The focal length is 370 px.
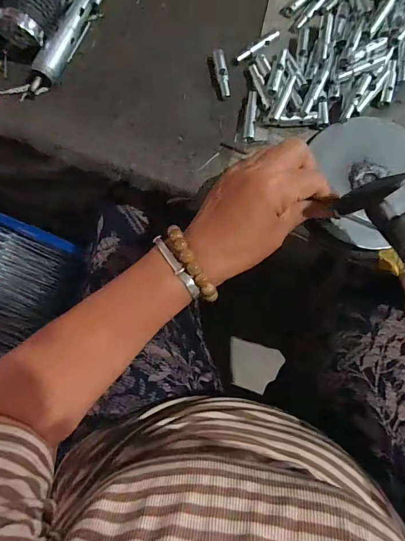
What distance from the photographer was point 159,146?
36.0 centimetres

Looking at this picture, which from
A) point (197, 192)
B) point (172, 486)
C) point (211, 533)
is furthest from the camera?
point (197, 192)

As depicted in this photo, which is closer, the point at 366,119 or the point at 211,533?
the point at 211,533

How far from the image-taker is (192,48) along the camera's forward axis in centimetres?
38.2

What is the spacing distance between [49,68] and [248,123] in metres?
0.203

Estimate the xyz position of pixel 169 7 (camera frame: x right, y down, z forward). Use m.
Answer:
(-0.035, -0.281, 0.391)

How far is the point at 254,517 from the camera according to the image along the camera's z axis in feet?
0.817

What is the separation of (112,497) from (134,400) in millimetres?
180

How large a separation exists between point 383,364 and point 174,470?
0.894ft

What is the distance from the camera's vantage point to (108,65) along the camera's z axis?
37.4cm

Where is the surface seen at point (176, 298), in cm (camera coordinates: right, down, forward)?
(-2.3, 2.3, 31.1)

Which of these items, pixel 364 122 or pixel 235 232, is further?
pixel 364 122

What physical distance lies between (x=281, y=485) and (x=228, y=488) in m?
0.042

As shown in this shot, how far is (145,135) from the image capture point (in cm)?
36.2

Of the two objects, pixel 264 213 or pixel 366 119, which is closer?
pixel 264 213

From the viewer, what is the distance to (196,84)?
0.375 meters

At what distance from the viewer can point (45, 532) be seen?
0.242 meters

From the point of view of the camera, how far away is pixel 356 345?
43.4 centimetres

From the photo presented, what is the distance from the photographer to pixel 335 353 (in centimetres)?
44.3

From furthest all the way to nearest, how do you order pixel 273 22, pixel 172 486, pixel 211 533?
pixel 273 22 > pixel 172 486 > pixel 211 533

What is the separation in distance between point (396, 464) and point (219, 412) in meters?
0.207

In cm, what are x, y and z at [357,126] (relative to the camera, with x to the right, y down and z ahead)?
(15.0, -14.0, 36.3)

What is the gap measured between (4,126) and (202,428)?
1.210ft
